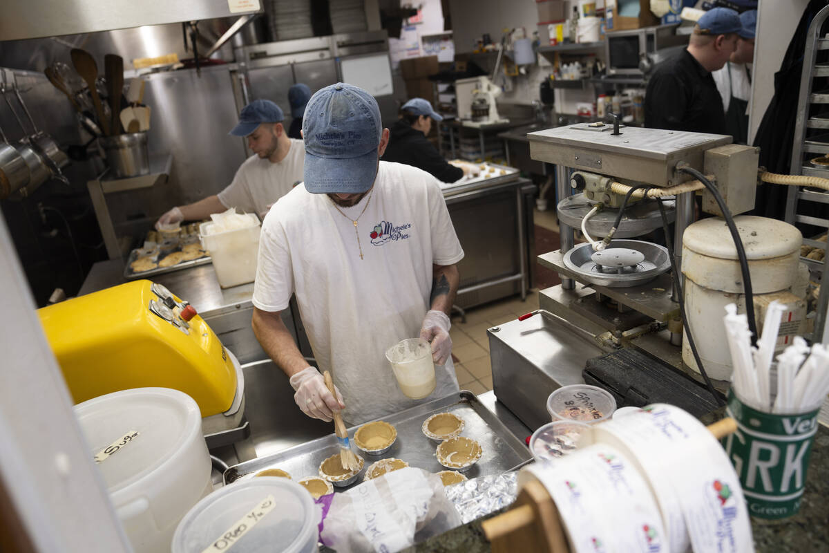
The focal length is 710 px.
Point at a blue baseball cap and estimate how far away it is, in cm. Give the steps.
Location: (340, 140)
Endpoints: (337, 192), (345, 83)
Size in the image = √((345 - 337)² + (192 - 83)²) = 109 px
Real size ≈ 25.9 cm
Depth = focal length · real size / size in the image = 710 · 25.9 / 109 = 168.7 cm
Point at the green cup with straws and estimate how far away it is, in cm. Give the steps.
Location: (771, 456)
Endpoints: (733, 390), (780, 518)
Size in the image = √((780 - 733)² + (518 - 390)²) = 136 px
Real size ≈ 17.1 cm
Depth = focal length · real size / size in the image = 710 · 17.1 / 136 = 89.3 cm
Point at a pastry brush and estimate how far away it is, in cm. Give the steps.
Location: (341, 433)
Endpoints: (326, 370), (352, 472)
Size in the image = √((352 - 326)² + (472 - 370)²) = 105 px
Real size ≈ 21.4 cm
Depth = focal length · real size / size in the image = 710 · 21.4 / 105 = 144.7 cm
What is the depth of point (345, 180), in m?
1.667
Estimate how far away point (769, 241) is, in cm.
119.7
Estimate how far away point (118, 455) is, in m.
1.191
